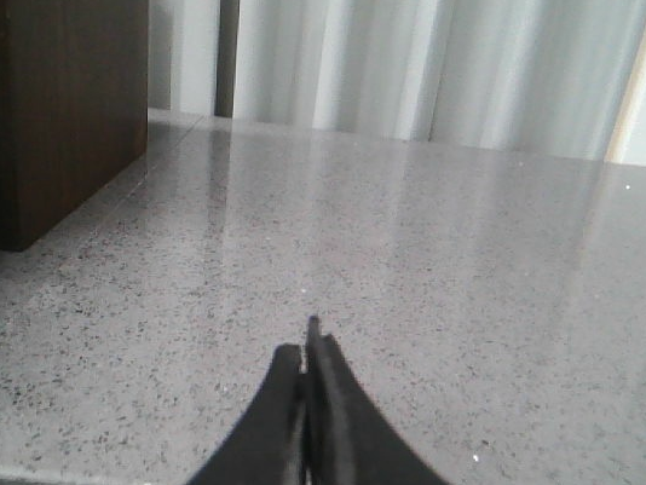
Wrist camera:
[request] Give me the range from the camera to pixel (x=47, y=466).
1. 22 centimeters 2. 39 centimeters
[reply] 1
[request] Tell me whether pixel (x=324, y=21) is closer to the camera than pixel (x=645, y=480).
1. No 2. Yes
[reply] 1
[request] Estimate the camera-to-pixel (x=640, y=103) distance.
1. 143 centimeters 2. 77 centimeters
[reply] 2
